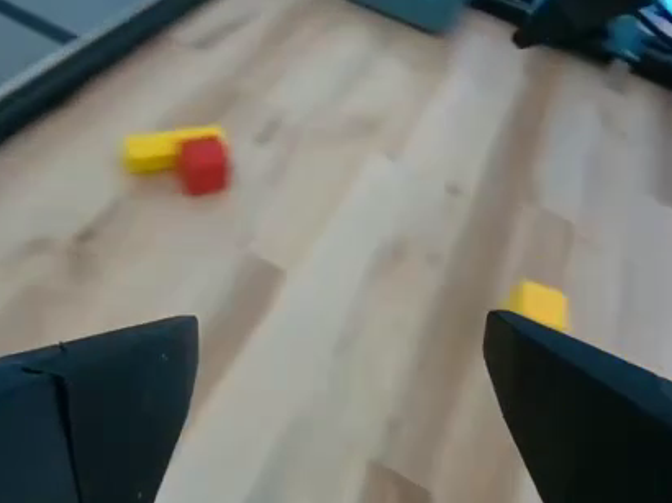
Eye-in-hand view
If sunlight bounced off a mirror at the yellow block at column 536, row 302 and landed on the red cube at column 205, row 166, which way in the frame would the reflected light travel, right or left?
Left
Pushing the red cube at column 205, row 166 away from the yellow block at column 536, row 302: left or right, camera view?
Left
